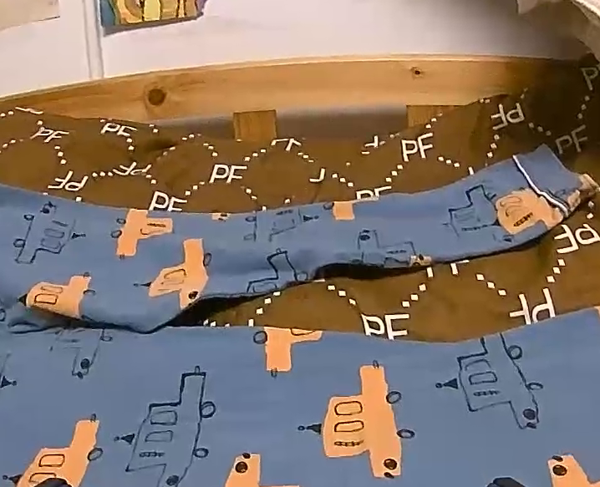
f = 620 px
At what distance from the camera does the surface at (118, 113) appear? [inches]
26.9 in
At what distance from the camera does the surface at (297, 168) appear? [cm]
63.3 cm
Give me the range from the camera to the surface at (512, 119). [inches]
21.9 in
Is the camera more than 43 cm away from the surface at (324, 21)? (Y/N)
Y
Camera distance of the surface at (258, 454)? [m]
0.315 m
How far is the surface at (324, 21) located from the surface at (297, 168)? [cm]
20.3 cm
